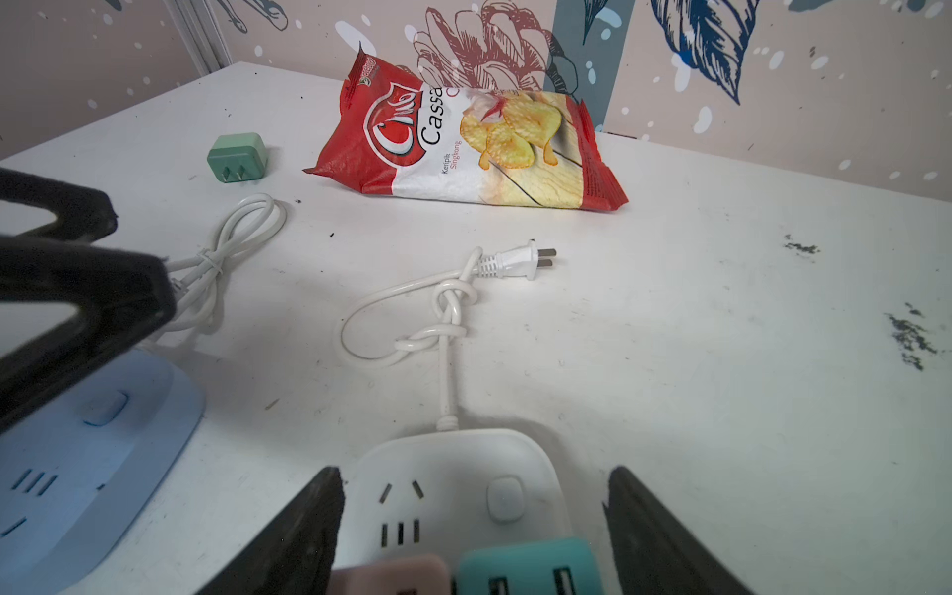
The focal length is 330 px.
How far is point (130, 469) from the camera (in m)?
0.15
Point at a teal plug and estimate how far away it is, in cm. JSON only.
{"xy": [526, 571], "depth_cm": 9.3}
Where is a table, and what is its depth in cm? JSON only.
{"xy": [670, 361], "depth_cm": 22.3}
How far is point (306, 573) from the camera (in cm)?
7.8
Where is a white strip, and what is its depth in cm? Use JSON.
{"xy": [443, 452], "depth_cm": 15.4}
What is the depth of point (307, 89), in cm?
48.1
